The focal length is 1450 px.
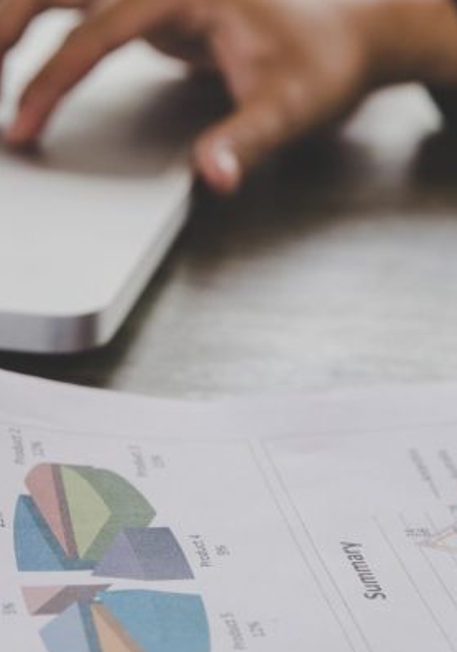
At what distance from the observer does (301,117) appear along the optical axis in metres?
0.81

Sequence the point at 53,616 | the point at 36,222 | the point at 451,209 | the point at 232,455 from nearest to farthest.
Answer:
the point at 53,616, the point at 232,455, the point at 36,222, the point at 451,209

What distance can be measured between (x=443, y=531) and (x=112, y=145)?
38cm

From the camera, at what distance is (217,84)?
0.90 meters

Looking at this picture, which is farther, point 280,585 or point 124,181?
point 124,181

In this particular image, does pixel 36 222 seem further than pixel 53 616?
Yes

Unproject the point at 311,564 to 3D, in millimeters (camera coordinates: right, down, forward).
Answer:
(25, 71, 429)

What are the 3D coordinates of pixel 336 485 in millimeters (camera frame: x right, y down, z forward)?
(35, 52, 474)

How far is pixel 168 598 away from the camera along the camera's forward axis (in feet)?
1.34

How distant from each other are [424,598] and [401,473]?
0.07 metres

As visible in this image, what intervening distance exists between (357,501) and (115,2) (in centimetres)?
40

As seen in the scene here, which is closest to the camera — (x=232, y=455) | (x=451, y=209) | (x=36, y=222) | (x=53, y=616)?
(x=53, y=616)

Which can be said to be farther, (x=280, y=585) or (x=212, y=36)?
(x=212, y=36)

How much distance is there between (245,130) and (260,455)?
0.32 m

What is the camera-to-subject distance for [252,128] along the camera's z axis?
774 millimetres

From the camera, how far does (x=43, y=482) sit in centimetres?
46

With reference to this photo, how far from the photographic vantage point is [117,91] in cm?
88

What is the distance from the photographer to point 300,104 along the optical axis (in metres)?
0.81

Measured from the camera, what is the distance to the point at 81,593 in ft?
1.34

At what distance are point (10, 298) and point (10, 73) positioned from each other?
380 mm

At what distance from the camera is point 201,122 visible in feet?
2.71

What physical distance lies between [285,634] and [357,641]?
20 millimetres

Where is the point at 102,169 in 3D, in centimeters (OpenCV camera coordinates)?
(-6, -8, 72)
